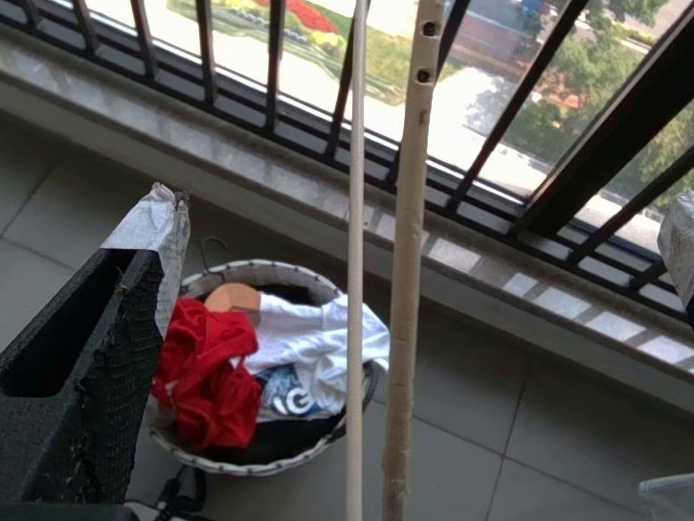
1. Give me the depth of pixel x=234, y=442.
0.963 meters
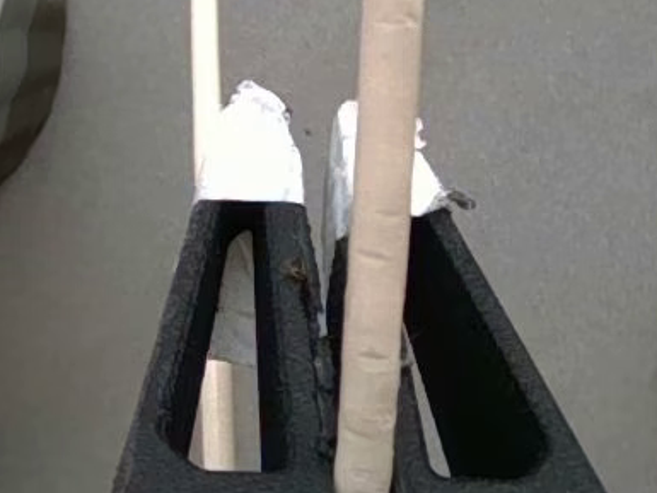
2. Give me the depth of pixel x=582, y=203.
0.687 meters
